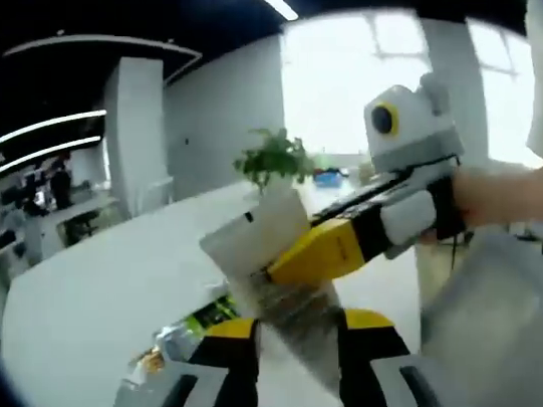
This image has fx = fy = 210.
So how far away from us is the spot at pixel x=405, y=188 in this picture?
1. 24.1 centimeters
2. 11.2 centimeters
2.
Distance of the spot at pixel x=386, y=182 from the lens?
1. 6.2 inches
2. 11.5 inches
1.
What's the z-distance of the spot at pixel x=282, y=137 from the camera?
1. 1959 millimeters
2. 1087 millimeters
2.
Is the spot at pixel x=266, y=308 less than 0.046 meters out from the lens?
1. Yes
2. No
2.
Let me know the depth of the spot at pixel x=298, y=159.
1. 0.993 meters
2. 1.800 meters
1.
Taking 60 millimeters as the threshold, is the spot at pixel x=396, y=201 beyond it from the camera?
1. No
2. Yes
2.
